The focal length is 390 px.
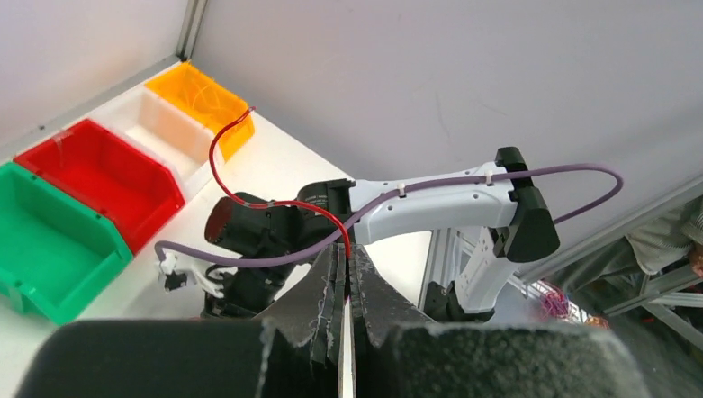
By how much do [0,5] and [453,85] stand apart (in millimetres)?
677

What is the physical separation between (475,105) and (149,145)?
23.96 inches

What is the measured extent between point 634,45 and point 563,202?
0.342 metres

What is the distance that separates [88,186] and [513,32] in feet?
2.378

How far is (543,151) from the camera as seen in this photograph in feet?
2.580

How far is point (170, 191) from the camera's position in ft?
1.948

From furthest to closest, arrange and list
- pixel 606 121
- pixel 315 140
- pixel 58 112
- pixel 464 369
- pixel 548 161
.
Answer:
pixel 315 140
pixel 548 161
pixel 606 121
pixel 58 112
pixel 464 369

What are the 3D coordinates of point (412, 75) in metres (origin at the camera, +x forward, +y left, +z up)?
(0.771, -0.120, 0.243)

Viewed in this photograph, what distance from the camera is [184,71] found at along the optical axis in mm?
727

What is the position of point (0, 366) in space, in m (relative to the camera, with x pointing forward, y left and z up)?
(0.411, 0.375, -0.178)

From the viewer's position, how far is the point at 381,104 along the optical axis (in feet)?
2.718

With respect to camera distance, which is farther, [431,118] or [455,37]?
[431,118]

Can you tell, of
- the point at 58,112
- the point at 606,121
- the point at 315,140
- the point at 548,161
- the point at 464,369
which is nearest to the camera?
the point at 464,369

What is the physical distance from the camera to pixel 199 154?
68.8 centimetres

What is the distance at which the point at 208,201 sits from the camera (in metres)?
0.670

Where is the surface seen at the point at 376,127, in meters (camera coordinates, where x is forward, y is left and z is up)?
(0.866, -0.055, 0.158)

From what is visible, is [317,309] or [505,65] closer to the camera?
[317,309]

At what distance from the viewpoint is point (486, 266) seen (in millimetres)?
546

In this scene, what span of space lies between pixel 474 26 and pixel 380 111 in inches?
9.79

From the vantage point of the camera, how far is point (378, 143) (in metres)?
0.892

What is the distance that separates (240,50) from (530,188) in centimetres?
69.9

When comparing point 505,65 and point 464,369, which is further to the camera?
point 505,65

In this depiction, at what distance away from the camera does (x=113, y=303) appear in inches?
19.72
